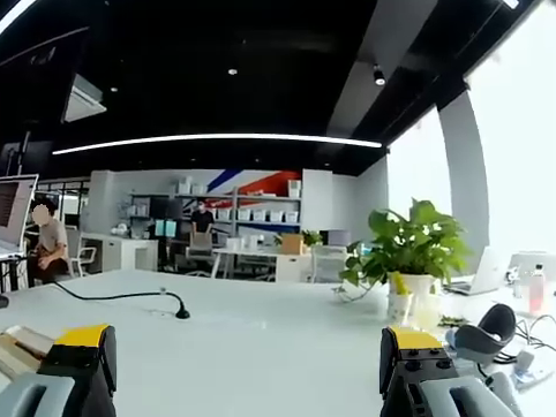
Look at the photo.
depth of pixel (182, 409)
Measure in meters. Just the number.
0.203
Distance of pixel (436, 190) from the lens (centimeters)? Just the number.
245.9
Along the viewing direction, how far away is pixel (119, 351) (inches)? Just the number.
11.8
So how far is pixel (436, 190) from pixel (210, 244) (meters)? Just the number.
3.731
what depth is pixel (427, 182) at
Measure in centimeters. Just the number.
265.8
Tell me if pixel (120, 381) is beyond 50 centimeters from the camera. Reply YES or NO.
NO.
